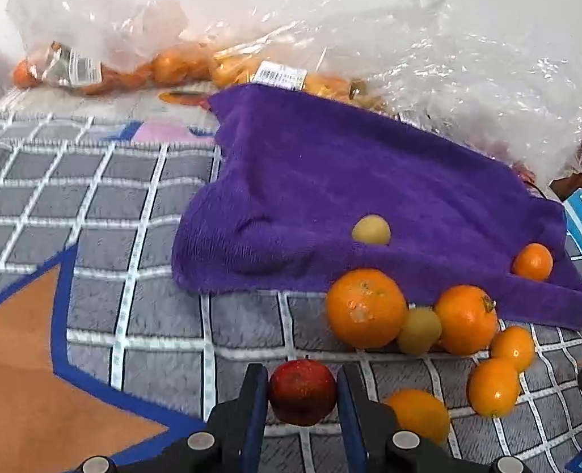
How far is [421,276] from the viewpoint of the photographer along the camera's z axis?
0.614ft

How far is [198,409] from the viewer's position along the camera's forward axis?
0.125 meters

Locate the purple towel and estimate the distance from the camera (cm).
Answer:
(336, 176), 27.9 cm

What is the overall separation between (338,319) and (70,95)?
1.102 ft

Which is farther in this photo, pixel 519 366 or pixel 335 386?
pixel 519 366

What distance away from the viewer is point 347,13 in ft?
1.124

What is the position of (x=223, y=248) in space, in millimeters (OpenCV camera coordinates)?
(-30, 5, 157)

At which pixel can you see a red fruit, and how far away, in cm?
[303, 392], 10.4 cm

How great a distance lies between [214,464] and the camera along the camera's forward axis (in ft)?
0.213

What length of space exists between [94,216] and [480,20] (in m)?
0.544

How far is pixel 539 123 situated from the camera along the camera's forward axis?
33.4 centimetres

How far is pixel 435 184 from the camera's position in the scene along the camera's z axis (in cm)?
32.5

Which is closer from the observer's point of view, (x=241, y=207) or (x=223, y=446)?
(x=223, y=446)

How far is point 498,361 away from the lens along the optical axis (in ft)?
0.540

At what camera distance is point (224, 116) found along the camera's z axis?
287mm

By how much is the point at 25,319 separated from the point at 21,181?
0.393 feet

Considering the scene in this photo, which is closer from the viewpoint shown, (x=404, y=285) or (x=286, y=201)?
(x=404, y=285)

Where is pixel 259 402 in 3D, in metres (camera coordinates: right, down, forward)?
(-0.009, 0.047, 0.092)

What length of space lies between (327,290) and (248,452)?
4.94 inches
